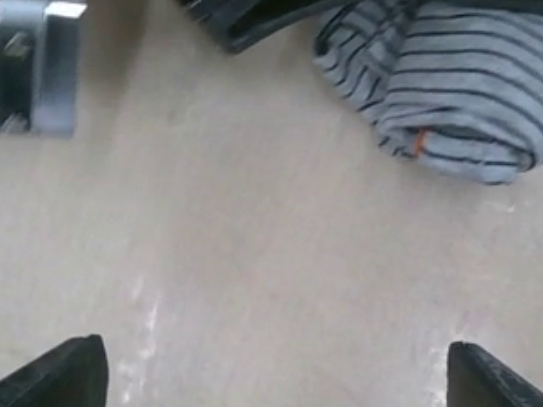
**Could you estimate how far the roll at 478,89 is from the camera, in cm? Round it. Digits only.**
23

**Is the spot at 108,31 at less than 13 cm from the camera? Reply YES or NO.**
NO

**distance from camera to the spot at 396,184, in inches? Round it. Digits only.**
11

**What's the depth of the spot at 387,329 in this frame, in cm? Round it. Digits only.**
28

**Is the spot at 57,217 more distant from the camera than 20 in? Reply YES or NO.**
NO

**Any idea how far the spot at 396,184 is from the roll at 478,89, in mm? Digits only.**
57

